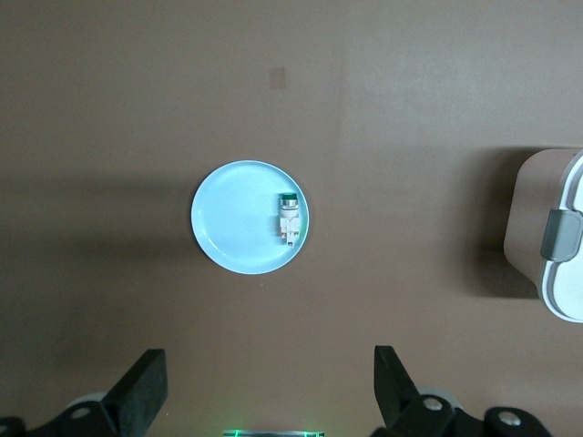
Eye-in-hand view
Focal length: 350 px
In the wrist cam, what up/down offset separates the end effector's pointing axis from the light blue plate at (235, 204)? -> Estimate: 5.5 centimetres up.
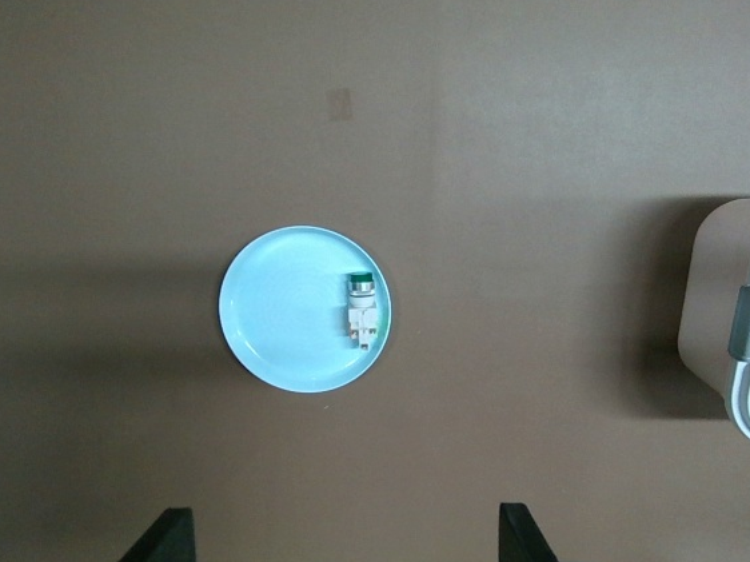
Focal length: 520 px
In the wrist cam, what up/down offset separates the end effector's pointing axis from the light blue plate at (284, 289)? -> Estimate: 6.3 centimetres up.
